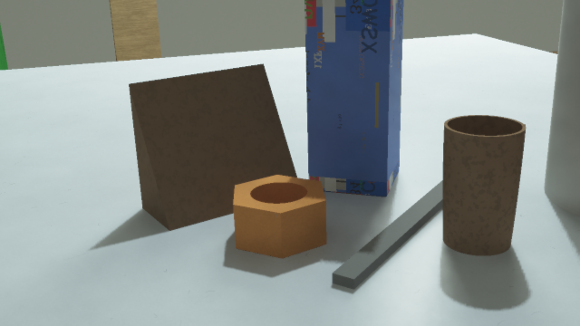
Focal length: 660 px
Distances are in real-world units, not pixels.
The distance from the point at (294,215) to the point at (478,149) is 7.7 cm.
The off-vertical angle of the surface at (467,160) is 1 degree.
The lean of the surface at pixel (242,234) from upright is 0 degrees.
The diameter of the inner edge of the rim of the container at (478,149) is 2.9 cm.
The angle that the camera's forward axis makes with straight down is 71 degrees.
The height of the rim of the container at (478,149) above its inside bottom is 4.5 cm.
